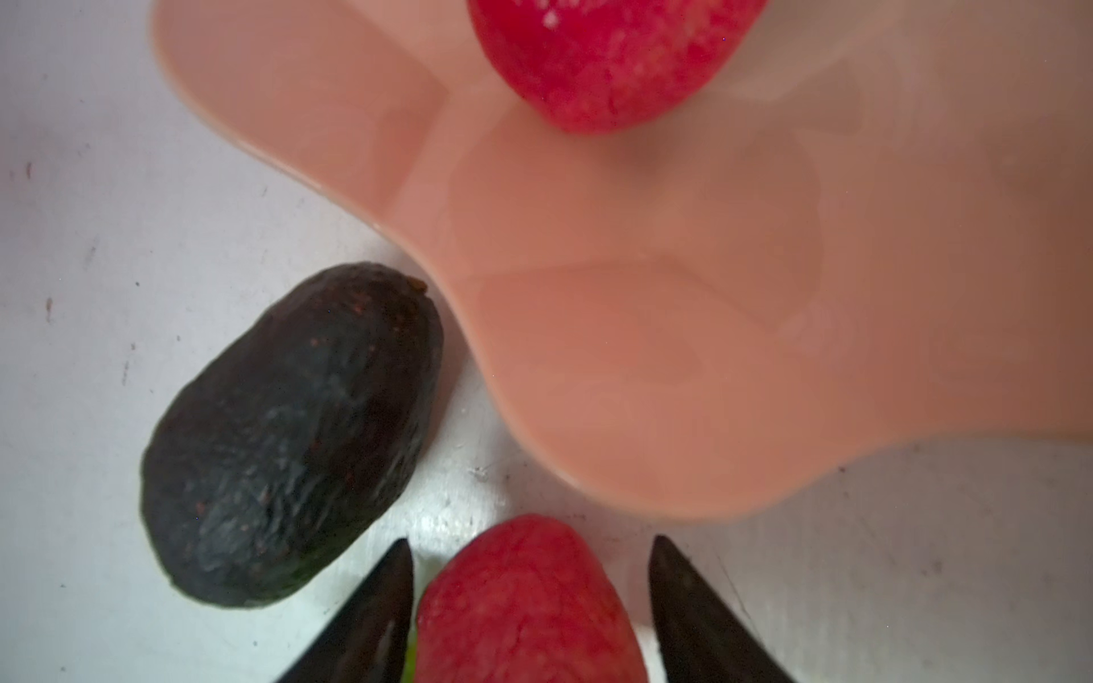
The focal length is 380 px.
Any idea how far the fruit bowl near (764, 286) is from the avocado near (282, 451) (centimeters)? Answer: 10.3cm.
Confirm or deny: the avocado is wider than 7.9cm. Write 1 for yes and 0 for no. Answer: 0
